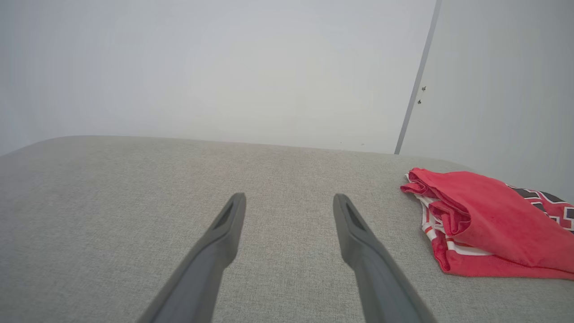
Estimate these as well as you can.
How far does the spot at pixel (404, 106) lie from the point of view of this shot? about 60.4 centimetres
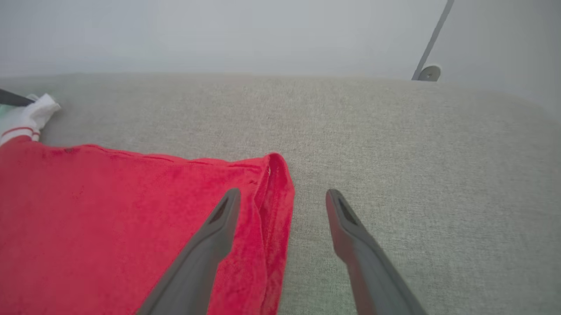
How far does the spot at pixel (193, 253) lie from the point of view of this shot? about 7.1 centimetres
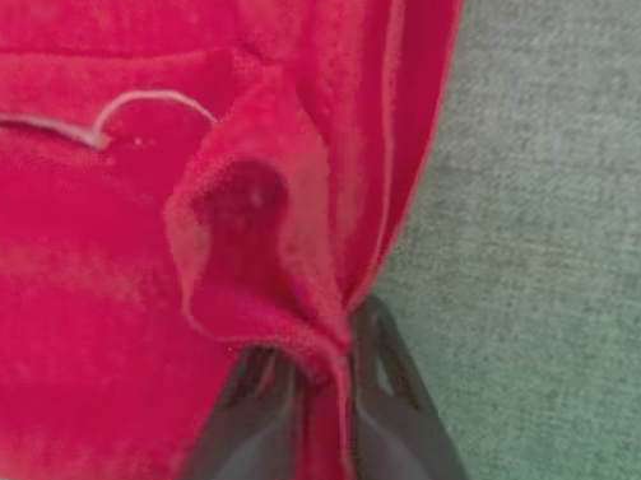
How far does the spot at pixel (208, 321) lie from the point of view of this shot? about 9.0 centimetres
